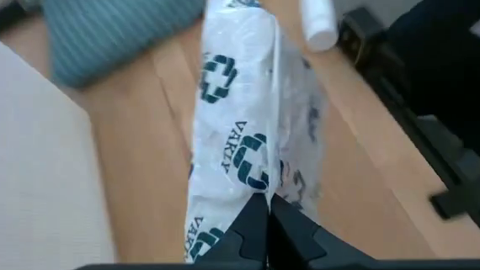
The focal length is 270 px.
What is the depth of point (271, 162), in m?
0.106
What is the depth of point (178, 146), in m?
0.347
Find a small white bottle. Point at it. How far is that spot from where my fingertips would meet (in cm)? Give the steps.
Where the fingertips would meet: pixel (262, 201), depth: about 11.0 cm
Small white bottle: pixel (317, 15), depth: about 31.7 cm
Forward = object depth - fingertip depth = 31.7 - 11.0 = 20.7 cm
Right of the fingertips: about 8.5 cm
Down from the fingertips: about -18.1 cm
Total distance = sqrt(forward^2 + right^2 + down^2) = sqrt(20.7^2 + 8.5^2 + (-18.1)^2) = 28.8 cm
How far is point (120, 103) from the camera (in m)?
0.394
